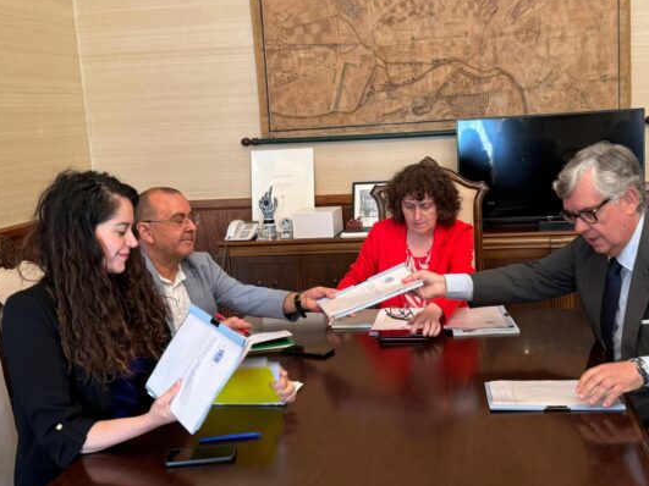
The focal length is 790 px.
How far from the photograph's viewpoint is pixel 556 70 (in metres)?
4.56

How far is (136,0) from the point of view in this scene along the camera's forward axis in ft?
16.5

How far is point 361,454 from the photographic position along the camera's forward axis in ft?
5.43

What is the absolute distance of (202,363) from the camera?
5.65ft

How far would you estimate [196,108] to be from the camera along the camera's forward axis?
5069mm

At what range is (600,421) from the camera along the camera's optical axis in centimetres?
177

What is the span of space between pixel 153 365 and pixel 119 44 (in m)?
3.46

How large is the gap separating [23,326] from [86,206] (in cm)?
32

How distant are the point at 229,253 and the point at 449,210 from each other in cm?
173

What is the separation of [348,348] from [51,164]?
2.89 meters

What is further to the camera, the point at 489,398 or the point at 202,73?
the point at 202,73

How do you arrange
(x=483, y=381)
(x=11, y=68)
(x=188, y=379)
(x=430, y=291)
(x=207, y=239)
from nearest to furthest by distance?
(x=188, y=379), (x=483, y=381), (x=430, y=291), (x=11, y=68), (x=207, y=239)

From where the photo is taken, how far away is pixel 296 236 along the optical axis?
15.2 ft

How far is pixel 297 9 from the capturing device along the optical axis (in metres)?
4.81

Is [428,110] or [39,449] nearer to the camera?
[39,449]

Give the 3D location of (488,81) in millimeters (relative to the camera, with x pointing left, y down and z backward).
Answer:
(-971, -960, -4647)

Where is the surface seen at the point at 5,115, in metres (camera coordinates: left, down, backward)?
(1.68, -0.68, -4.28)

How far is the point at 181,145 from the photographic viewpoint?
202 inches

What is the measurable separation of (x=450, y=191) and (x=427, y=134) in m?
1.53

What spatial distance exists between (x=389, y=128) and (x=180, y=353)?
3.26 metres

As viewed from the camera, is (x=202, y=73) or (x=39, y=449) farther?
(x=202, y=73)

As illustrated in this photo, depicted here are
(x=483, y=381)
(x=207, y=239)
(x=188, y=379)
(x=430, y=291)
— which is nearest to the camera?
(x=188, y=379)

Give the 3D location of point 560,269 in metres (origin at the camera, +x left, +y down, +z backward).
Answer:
(-0.81, 0.09, -2.69)
